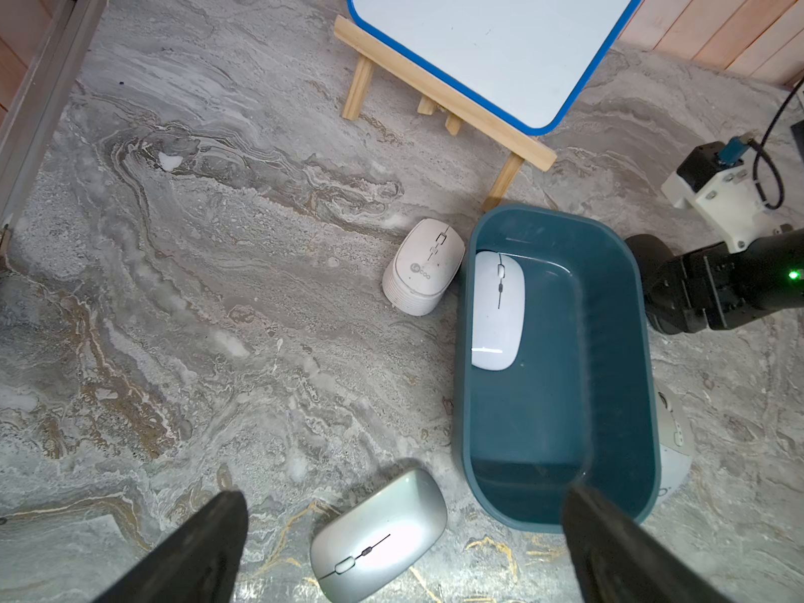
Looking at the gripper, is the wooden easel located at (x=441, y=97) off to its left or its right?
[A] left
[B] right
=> B
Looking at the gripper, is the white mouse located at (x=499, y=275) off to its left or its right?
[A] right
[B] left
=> A
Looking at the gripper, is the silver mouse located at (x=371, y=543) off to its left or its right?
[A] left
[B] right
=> A
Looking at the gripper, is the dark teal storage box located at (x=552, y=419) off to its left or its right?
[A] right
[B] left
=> A
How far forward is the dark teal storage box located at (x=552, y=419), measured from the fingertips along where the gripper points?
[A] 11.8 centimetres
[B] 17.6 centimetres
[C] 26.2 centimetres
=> B
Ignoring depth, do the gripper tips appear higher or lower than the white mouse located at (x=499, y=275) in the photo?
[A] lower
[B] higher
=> A
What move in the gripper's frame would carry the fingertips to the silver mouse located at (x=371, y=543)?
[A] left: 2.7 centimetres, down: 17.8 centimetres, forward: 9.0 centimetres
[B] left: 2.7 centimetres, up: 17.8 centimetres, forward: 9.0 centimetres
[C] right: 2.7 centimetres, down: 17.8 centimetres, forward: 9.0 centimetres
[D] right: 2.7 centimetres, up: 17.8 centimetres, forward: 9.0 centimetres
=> A
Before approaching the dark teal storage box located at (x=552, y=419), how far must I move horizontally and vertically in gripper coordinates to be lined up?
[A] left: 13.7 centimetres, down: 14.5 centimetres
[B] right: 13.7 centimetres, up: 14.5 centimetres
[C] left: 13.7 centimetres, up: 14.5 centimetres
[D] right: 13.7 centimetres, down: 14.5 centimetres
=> D
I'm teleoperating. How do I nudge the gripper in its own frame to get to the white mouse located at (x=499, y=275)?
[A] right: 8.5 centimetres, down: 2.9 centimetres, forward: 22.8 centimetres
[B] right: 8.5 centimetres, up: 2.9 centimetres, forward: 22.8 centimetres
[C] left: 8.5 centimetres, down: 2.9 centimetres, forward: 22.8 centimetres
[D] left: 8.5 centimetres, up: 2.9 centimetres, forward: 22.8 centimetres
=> A
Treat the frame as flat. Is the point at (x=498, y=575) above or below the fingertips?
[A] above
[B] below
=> B
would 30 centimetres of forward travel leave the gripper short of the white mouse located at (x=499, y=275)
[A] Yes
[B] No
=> B
